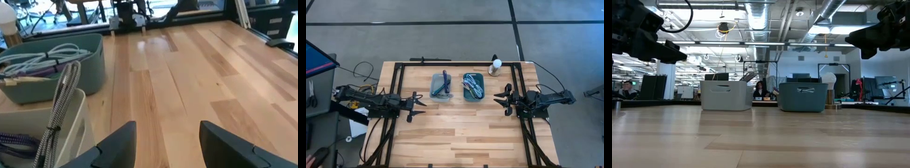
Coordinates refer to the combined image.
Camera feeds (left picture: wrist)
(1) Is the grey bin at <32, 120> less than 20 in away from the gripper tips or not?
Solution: Yes.
